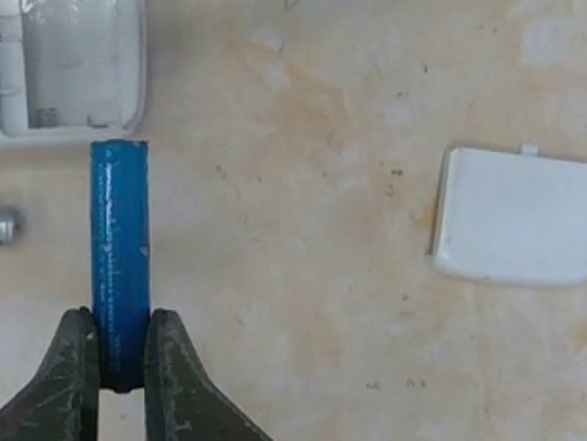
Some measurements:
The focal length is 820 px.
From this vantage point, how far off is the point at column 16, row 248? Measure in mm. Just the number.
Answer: 202
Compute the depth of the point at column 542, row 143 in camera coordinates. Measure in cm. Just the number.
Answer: 24.1
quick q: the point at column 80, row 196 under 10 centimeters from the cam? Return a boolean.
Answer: false
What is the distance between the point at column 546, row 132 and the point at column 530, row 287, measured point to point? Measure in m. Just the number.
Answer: 0.044
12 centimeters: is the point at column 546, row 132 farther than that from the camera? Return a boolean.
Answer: true
